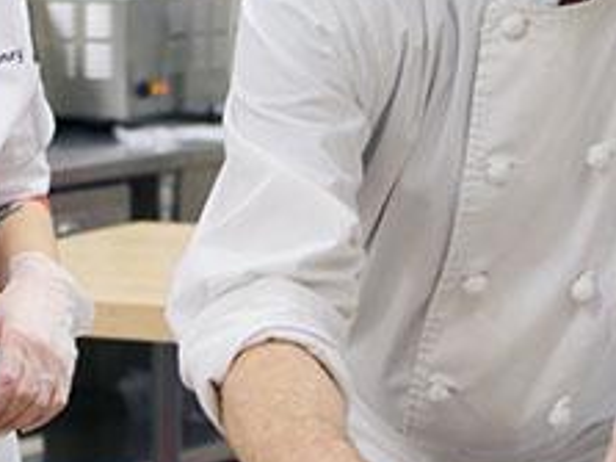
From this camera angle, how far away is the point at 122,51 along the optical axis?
20.0ft

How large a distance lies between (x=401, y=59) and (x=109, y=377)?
347 centimetres

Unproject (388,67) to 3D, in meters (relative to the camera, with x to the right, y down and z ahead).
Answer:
(0.07, -0.14, 2.35)

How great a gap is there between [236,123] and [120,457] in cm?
360

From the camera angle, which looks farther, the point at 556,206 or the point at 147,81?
the point at 147,81

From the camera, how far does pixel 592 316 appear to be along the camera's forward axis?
2468mm

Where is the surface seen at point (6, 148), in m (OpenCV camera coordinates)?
(-0.33, -0.09, 3.00)

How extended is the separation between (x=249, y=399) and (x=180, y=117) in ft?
14.1

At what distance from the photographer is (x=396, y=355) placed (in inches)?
100

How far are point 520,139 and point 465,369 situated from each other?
0.24m

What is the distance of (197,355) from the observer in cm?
215

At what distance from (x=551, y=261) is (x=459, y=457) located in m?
0.26

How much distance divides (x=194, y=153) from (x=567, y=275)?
11.6 ft

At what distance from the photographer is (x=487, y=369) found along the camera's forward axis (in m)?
2.50

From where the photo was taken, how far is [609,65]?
2388mm

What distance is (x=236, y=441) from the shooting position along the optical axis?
2078 mm

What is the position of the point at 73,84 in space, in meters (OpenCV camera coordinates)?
(-0.53, -0.33, 6.17)

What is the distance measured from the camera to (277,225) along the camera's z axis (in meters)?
2.20

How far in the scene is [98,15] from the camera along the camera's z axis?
612cm
